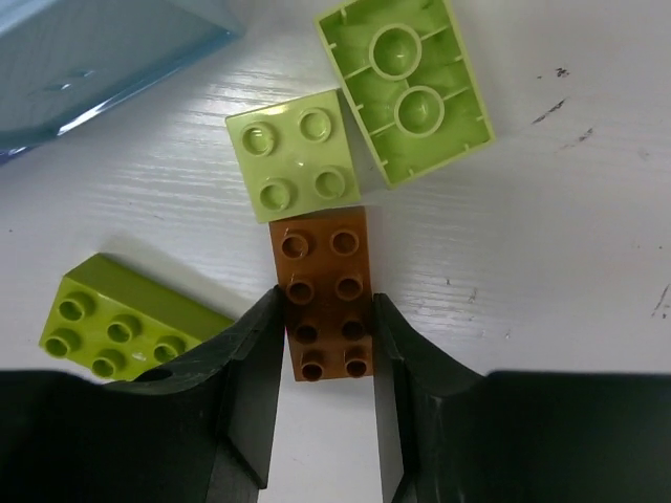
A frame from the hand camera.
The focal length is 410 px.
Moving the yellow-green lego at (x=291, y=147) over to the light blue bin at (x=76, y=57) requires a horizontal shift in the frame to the left.
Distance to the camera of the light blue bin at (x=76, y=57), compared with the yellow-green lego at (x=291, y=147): closer.
